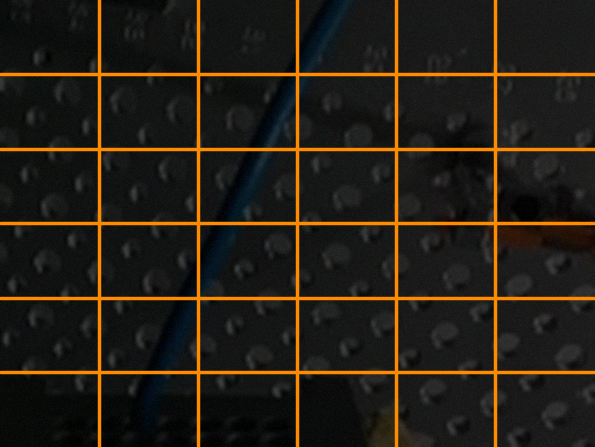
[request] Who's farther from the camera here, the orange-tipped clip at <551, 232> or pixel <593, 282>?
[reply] pixel <593, 282>
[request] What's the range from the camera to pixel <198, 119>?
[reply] about 38.5cm
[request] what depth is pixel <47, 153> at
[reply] about 39.1cm
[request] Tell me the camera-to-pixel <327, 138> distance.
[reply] about 38.3cm
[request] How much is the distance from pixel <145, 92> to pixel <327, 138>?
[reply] about 6.3cm
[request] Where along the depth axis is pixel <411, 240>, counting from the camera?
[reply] about 38.6cm
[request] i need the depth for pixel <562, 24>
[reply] about 37.3cm
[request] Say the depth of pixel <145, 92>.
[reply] about 38.5cm
